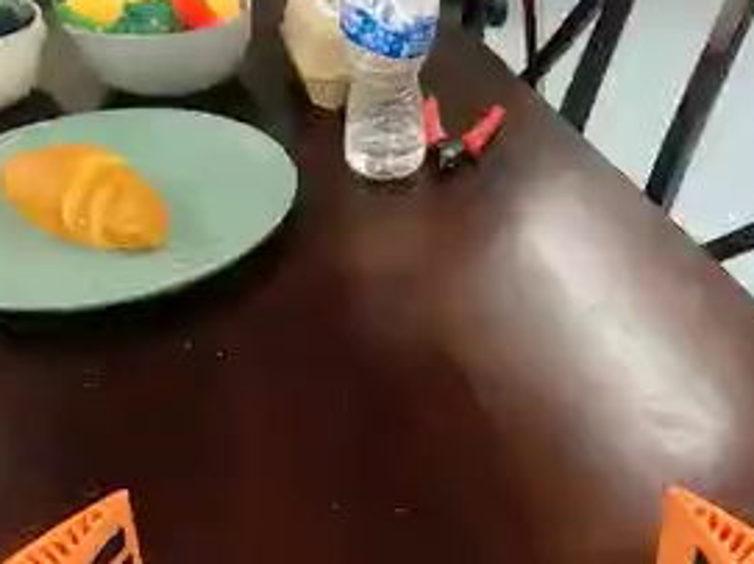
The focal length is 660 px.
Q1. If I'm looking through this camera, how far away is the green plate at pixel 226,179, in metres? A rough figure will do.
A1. approx. 0.48 metres

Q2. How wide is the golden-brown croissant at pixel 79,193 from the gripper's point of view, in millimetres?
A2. approx. 63 millimetres

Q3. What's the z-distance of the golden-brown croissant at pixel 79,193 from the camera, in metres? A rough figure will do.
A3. approx. 0.41 metres

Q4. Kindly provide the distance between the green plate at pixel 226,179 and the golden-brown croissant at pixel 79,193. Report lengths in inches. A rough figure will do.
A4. approx. 4 inches

